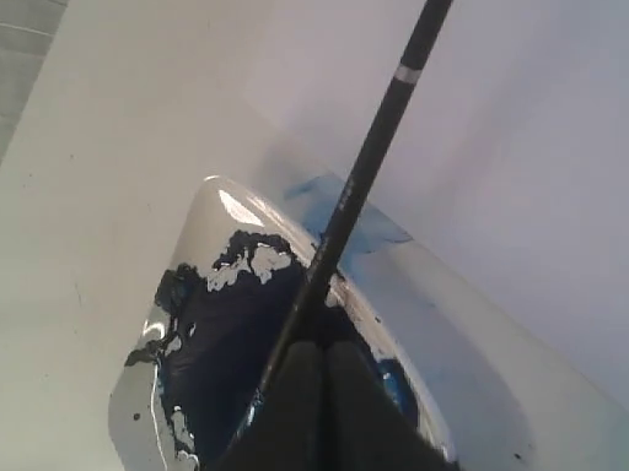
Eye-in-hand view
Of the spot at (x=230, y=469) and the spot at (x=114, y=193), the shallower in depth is the spot at (x=230, y=469).
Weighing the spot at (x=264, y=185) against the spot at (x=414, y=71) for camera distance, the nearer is the spot at (x=414, y=71).
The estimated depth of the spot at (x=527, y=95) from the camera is 24.1 centimetres.
